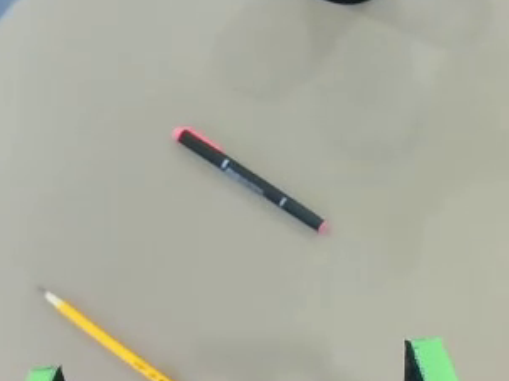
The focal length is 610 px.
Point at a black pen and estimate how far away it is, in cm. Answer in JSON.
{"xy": [194, 140], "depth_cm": 46.7}
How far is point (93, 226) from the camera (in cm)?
46.6
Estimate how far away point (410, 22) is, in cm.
48.5
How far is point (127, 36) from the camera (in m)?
0.51
